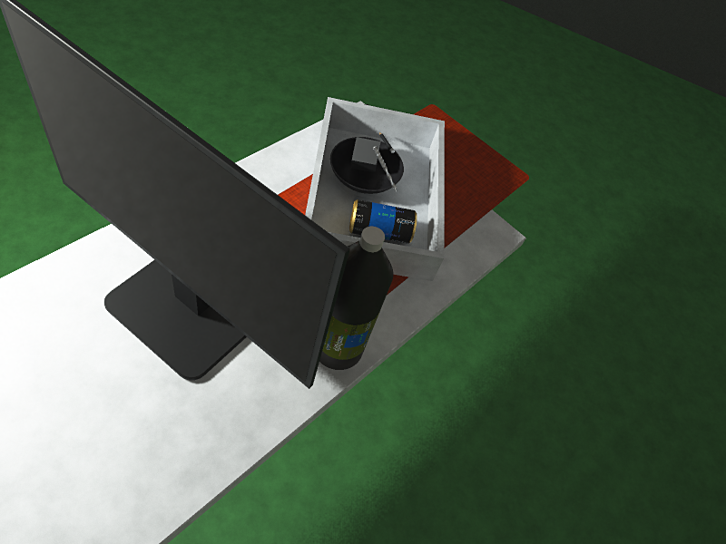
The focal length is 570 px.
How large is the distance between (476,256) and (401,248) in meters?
0.202

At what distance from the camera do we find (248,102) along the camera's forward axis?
267.6 centimetres

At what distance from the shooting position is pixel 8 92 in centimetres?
243.8

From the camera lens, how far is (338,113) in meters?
1.246

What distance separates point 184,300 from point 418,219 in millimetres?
493

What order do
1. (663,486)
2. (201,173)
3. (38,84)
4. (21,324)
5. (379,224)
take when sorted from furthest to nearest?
(663,486) > (379,224) > (21,324) > (38,84) > (201,173)

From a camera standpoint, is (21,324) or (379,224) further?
(379,224)

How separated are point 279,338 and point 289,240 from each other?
21.7 cm

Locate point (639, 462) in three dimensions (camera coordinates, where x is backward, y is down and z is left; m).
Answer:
(-1.994, 0.668, -0.966)

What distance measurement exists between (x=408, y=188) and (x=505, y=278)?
1255mm

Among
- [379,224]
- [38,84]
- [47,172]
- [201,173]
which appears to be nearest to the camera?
[201,173]

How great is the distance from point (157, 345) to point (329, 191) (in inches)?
18.31

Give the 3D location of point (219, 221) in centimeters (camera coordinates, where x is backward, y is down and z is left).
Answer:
(-67.1, -5.9, 16.9)

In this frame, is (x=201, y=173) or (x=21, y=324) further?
(x=21, y=324)

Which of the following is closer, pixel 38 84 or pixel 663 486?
pixel 38 84

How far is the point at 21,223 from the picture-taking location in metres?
2.086

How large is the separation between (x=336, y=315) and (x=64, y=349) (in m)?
0.435

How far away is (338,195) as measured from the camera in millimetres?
1170

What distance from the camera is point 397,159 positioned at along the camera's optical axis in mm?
1208

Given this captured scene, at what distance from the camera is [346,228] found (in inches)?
44.23

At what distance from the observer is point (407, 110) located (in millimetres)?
2853

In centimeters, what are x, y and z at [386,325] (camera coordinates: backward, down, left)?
(-101.8, 9.6, -4.1)

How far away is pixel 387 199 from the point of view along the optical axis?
1188 millimetres
